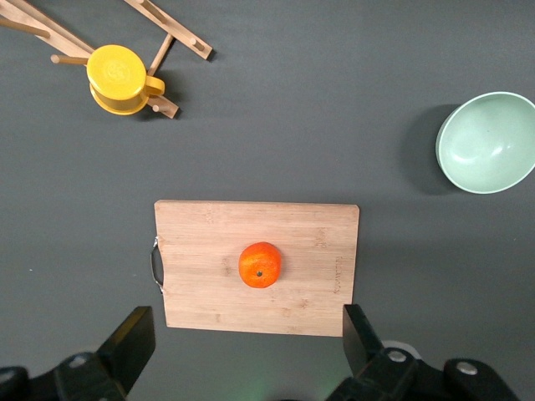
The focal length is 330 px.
**After giving the photo a quarter turn to the left, is the gripper below or above the yellow lid?**
Above

**If the image were flipped top to bottom before planning, on which side, right or left, would the yellow lid appear?**
Left

